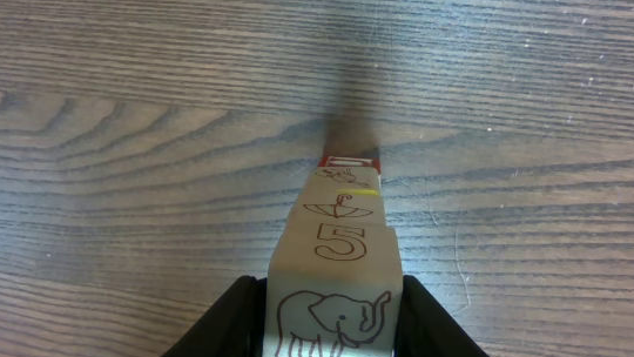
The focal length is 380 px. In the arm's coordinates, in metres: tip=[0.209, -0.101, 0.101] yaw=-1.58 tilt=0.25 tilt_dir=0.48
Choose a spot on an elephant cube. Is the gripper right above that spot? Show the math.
Elephant cube: pixel (329, 321)
Where the gripper would land: (315, 297)
Offset right in the image ≈ 0.005 m
Offset up in the image ≈ 0.001 m
Image right, in the arm's axes = (cos(yaw), sin(yaw)) = (cos(-1.58), sin(-1.58)) = (-0.009, -1.000)
Image up, in the arm's axes = (-sin(yaw), cos(yaw)) = (1.000, -0.009)
Move = offset right × image right + offset up × image up = 0.005 × (-0.009, -1.000) + 0.001 × (1.000, -0.009) = (0.001, -0.005) m
Goal = tip + move = (0.209, -0.101) + (0.001, -0.005) = (0.210, -0.106) m
Length of the move = √(0.001² + (-0.005)²) = 0.005 m
Lined up (within 0.02 m)? 0.005 < 0.02, so yes
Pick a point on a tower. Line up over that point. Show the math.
Tower: pixel (338, 233)
Where the gripper would land: (315, 297)
Offset right in the image ≈ 0.005 m
Offset up in the image ≈ 0.011 m
Image right, in the arm's axes = (cos(yaw), sin(yaw)) = (cos(-1.58), sin(-1.58)) = (-0.009, -1.000)
Image up, in the arm's axes = (-sin(yaw), cos(yaw)) = (1.000, -0.009)
Move = offset right × image right + offset up × image up = 0.005 × (-0.009, -1.000) + 0.011 × (1.000, -0.009) = (0.011, -0.005) m
Goal = tip + move = (0.209, -0.101) + (0.011, -0.005) = (0.220, -0.106) m
Length of the move = √(0.011² + (-0.005)²) = 0.012 m
Lined up to begin with (within 0.02 m)? 0.012 < 0.02, so yes
